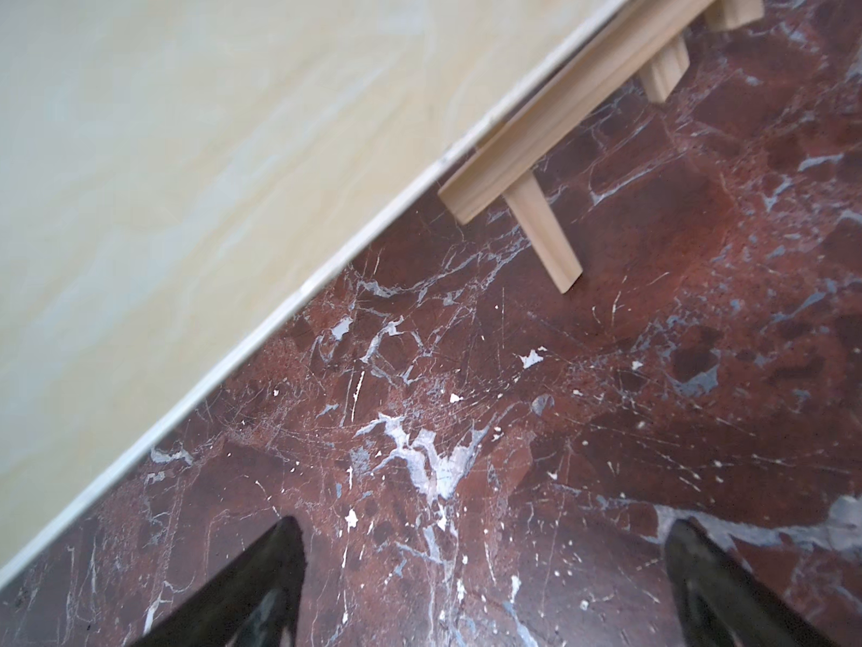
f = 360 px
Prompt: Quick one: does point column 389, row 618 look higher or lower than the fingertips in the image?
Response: In the image, point column 389, row 618 appears lower than the fingertips.

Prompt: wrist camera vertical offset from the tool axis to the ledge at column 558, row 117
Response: Shift 9.2 centimeters up to line up.

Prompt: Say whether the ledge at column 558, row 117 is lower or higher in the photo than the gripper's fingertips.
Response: The ledge at column 558, row 117 is higher in the photo.

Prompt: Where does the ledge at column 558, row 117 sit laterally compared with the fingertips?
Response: 2.5 centimeters to the right.

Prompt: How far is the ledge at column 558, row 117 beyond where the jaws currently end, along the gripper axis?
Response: 7.4 centimeters more.

